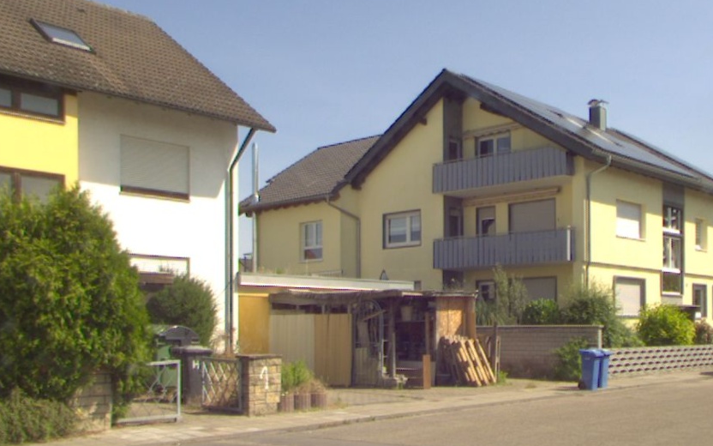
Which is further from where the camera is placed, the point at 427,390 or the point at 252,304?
the point at 252,304

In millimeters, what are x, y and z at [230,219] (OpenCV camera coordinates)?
(-3359, -76, 22994)

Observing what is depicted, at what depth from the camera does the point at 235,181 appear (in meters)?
23.2

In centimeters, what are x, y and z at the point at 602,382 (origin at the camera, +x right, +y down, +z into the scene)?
(615, 381, 2041)

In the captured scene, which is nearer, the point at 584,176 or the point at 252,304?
the point at 252,304

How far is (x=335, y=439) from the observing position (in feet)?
38.0

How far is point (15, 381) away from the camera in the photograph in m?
11.6

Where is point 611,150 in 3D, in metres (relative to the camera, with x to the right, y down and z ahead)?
(8.65, -2.34, 28.53)

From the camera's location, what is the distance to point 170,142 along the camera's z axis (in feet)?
71.9

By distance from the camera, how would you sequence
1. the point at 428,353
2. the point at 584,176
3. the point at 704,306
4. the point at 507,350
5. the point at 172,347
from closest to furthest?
1. the point at 172,347
2. the point at 428,353
3. the point at 507,350
4. the point at 584,176
5. the point at 704,306

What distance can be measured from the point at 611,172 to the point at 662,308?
4.95 m

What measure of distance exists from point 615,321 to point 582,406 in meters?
9.40

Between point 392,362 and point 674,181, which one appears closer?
point 392,362

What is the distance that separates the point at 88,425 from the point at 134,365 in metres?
1.06

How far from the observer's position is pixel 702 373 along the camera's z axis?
2635cm

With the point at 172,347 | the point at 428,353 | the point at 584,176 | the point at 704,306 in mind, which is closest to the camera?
the point at 172,347

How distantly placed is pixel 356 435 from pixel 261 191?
2935cm

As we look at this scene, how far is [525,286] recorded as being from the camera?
31348 mm

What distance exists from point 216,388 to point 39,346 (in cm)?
612

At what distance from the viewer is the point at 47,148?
18747mm

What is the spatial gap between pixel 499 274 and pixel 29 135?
18854 millimetres

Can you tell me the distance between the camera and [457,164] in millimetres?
31823

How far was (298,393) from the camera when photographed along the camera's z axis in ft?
50.2
